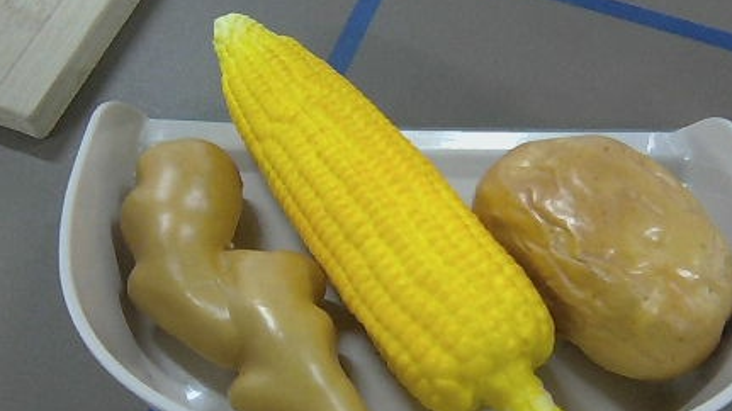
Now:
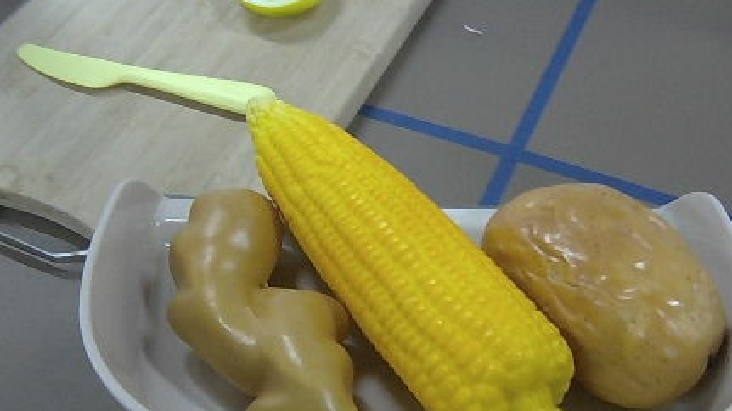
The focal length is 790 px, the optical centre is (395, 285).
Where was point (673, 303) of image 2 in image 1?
moved
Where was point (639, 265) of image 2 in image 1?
moved
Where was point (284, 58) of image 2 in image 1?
out of view
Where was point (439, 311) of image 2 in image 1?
moved
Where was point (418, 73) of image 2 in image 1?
out of view
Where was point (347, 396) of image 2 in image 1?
moved
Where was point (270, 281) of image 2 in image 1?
moved
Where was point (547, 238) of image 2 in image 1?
moved
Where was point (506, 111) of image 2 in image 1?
out of view
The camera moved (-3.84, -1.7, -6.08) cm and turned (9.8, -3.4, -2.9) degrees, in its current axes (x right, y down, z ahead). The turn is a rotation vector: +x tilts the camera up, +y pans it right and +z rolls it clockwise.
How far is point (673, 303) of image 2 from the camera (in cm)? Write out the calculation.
Match in image 1: it moved, so can't triangulate
Estimated depth ≈ 23.3 cm
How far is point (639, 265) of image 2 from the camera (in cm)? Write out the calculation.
Match in image 1: it moved, so can't triangulate
Estimated depth ≈ 23.9 cm
